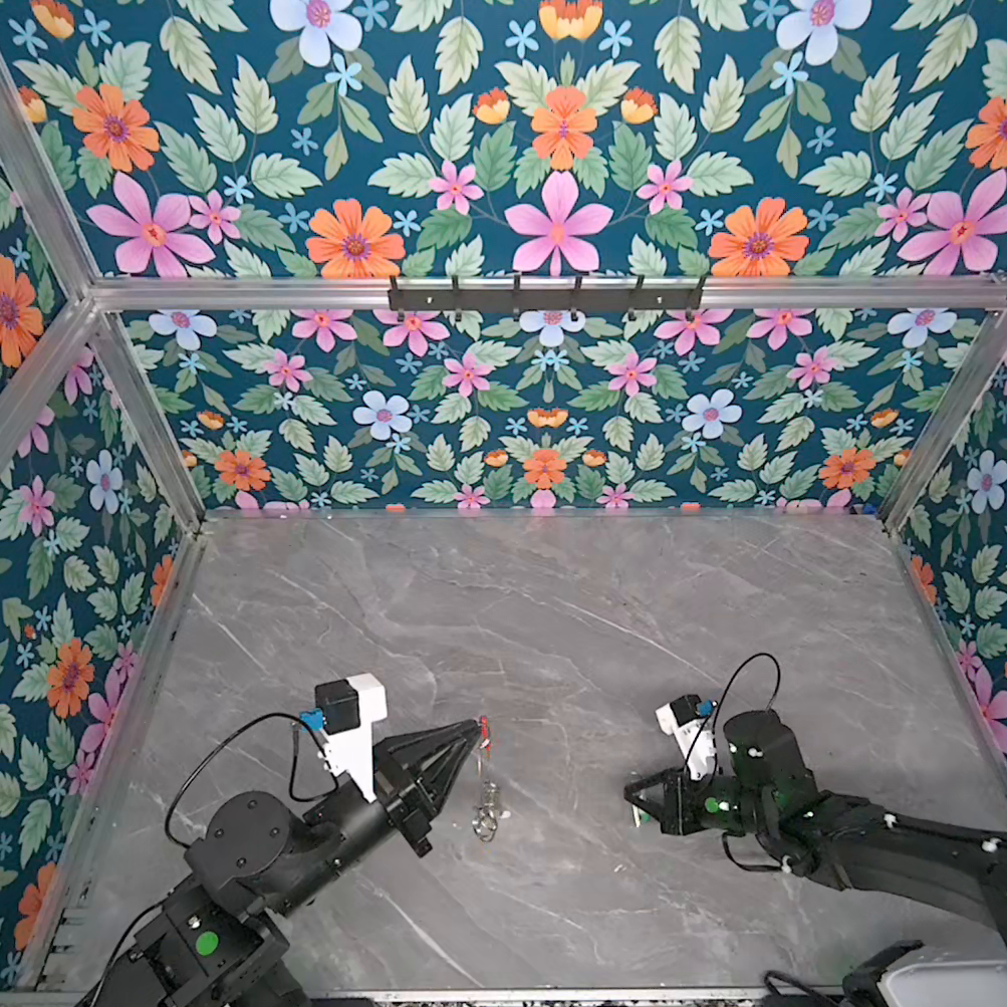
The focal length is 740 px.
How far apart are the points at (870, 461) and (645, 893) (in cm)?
77.8
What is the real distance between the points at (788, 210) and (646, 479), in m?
0.453
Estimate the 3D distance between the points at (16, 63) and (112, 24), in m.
0.121
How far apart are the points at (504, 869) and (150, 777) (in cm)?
47.0
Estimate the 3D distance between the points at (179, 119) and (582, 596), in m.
0.780
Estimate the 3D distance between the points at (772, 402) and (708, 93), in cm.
44.7
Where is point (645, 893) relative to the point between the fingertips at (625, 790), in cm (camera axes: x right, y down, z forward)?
1.8, 11.2, -2.4
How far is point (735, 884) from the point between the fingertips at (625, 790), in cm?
16.3
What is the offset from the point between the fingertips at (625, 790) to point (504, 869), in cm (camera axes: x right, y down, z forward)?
-14.5, 9.1, -0.8
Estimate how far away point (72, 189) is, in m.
0.861
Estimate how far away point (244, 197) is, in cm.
86.9
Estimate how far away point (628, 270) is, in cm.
94.9
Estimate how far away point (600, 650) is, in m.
1.073
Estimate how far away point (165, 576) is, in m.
1.202
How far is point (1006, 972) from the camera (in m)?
0.527
